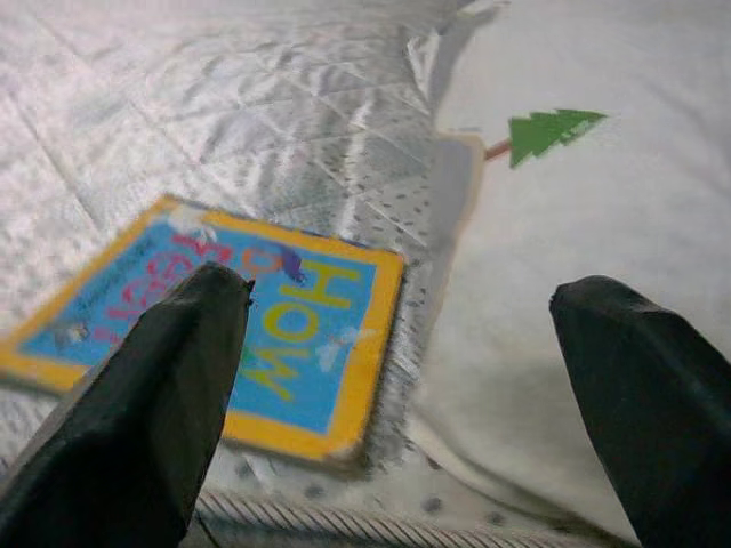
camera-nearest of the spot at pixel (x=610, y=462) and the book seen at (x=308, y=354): The spot at pixel (x=610, y=462).
